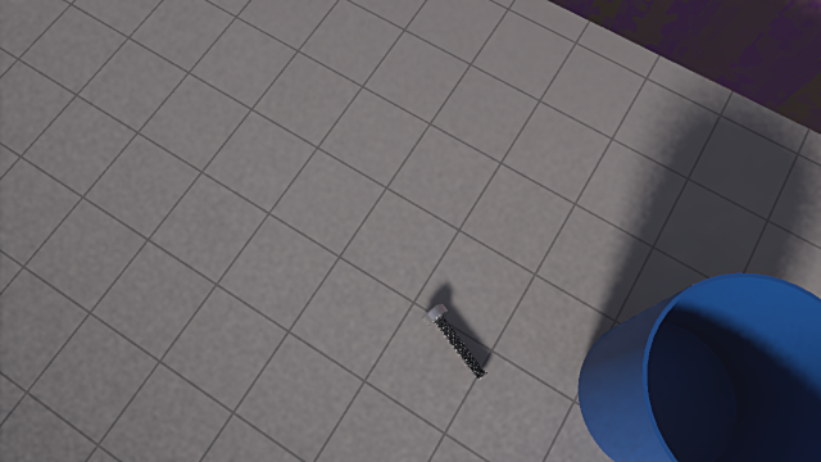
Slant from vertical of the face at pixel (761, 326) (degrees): 2
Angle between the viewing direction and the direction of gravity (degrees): 18
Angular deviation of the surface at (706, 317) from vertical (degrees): 2
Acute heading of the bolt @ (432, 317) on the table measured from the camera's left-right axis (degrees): 53
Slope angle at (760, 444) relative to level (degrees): 88
